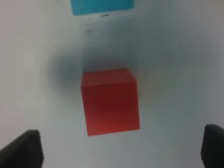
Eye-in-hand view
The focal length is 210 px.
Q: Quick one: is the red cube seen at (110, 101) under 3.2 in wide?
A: Yes
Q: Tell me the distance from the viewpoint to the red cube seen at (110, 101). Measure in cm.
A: About 15.4 cm.
